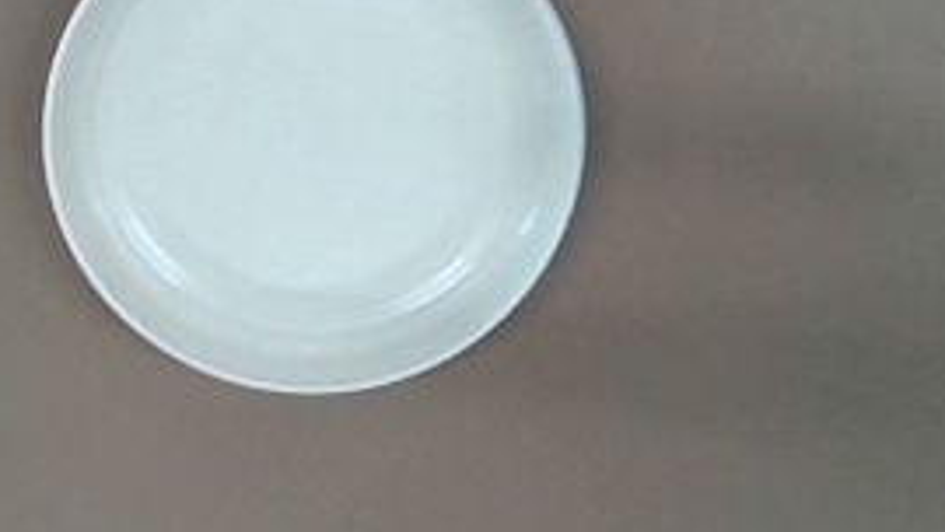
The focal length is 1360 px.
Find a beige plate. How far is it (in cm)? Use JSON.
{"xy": [309, 131], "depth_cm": 51.4}
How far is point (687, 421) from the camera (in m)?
0.552
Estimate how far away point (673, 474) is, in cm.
55.8
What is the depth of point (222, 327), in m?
0.530
